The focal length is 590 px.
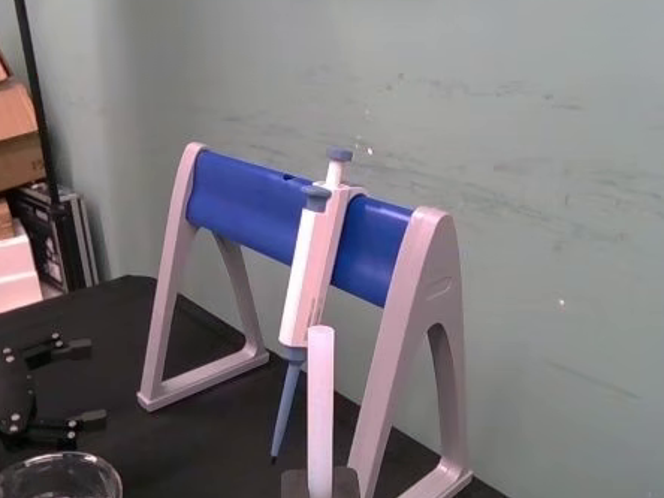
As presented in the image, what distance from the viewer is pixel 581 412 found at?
749mm

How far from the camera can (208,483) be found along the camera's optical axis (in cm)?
51.0

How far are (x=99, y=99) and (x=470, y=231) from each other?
108.3 centimetres

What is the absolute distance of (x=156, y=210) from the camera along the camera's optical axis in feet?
4.617

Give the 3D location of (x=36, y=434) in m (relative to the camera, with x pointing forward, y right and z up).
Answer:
(0.419, -0.222, -0.139)

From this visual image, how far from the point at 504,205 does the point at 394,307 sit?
16.21 inches

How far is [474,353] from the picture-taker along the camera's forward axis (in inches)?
33.12

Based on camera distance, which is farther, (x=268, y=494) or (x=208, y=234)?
(x=208, y=234)

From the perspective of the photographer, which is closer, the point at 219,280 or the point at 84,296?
the point at 84,296

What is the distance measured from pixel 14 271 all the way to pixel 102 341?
1085mm

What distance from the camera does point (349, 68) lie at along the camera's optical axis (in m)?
0.866

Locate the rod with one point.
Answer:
(317, 429)

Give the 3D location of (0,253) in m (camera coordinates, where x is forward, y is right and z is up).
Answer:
(1.582, -0.932, -0.011)

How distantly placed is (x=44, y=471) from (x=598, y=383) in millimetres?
621

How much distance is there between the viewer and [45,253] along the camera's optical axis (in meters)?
1.689

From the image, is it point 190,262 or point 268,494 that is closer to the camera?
point 268,494

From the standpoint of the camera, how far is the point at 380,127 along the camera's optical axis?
85.3 cm

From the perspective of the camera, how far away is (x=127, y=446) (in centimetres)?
54.9
